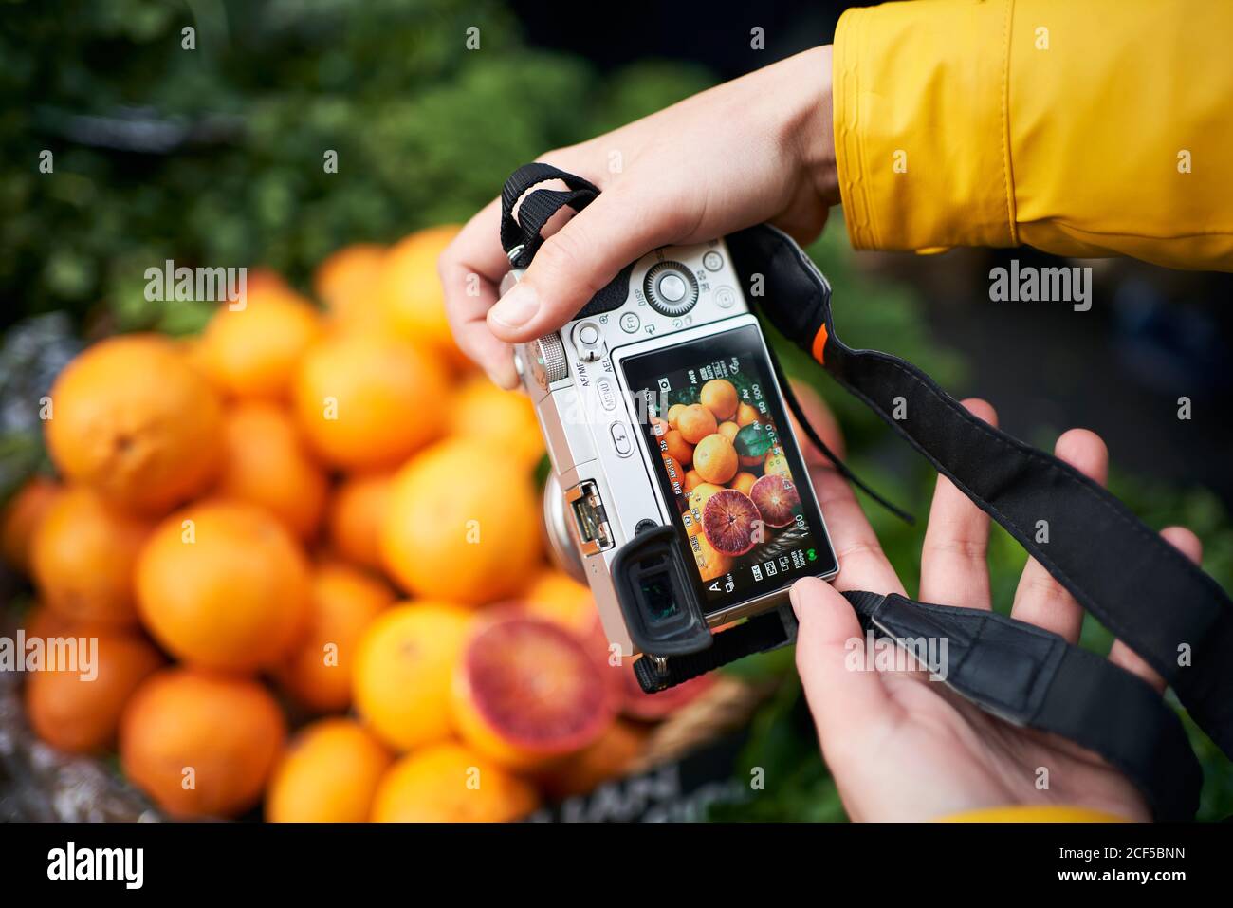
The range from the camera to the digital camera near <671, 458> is 33.7cm.
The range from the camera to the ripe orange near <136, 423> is 42.2cm.
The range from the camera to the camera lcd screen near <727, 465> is 34.0cm.
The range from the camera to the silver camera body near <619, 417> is 33.5cm.
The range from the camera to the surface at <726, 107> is 37.7cm.
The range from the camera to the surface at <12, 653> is 46.4cm.
